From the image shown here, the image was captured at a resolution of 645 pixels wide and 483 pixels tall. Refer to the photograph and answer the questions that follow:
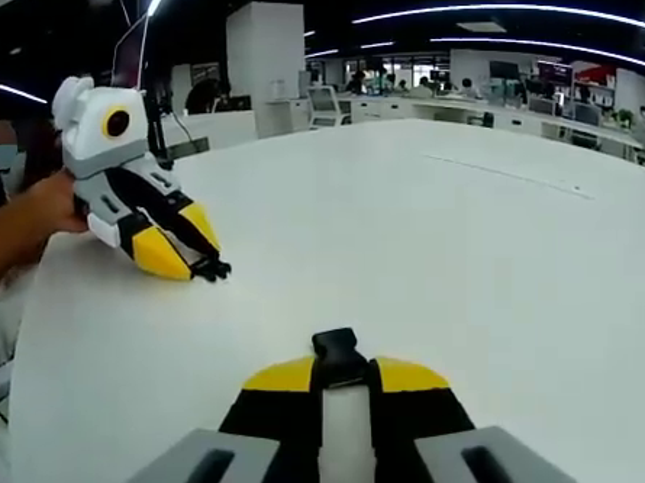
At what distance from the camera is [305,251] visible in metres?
0.231

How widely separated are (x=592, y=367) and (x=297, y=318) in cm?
16.3

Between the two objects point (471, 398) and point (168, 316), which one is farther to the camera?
point (168, 316)

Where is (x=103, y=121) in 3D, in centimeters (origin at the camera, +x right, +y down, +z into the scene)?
(-18.0, -9.4, 18.7)

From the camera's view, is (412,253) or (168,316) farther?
(412,253)

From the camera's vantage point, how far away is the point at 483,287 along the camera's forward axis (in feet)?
0.563

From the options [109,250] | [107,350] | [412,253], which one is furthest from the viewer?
[109,250]

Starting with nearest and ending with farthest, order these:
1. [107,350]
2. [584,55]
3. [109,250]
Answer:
[107,350] < [109,250] < [584,55]

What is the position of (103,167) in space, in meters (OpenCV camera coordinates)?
(-0.192, -0.061, 0.212)

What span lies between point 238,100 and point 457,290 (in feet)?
16.174

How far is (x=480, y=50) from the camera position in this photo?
4360 mm

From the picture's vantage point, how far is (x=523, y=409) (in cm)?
9.5

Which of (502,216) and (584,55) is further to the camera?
(584,55)

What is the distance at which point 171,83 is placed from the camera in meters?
5.015

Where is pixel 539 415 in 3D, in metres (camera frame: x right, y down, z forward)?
(0.089, 0.076, 0.089)

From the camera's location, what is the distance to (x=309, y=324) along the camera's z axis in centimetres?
16.1

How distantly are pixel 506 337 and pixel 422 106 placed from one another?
2878mm

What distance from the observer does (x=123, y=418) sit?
0.340 ft

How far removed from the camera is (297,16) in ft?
13.335

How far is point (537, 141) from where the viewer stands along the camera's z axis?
0.659 meters

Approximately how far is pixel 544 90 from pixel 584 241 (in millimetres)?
4410

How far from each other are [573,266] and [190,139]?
211.7 centimetres

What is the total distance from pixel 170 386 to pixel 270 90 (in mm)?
4860
